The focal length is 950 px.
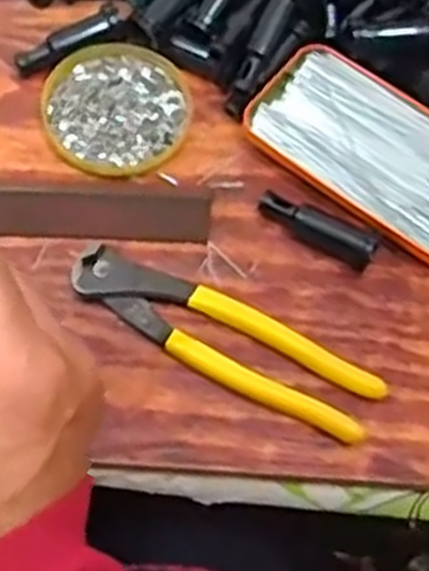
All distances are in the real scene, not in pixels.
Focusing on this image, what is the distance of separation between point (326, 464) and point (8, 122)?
0.26m

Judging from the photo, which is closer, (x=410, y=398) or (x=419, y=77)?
(x=410, y=398)

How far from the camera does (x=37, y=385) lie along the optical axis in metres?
0.28

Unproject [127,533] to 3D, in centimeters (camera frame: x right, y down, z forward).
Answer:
(-5.7, 16.1, 62.0)

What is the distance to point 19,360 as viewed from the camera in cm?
27.8

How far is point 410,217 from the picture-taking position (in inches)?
20.25

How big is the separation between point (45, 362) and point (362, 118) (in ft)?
1.03

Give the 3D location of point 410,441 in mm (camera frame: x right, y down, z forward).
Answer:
(96, 76, 474)

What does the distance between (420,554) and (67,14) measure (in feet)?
2.84

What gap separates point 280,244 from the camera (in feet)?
1.71

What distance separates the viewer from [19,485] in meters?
0.28

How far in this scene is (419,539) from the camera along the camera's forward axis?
1.20 meters

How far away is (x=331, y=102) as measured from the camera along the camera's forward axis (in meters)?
0.55

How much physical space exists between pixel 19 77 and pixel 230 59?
125 millimetres

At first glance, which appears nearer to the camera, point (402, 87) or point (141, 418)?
point (141, 418)

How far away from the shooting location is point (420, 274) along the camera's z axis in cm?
51.9

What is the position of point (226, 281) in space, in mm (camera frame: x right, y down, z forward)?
(6, -2, 506)

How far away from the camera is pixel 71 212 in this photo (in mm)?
516

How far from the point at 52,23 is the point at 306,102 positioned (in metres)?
0.16

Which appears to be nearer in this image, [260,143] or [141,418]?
[141,418]

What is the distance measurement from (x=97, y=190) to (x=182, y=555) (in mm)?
248
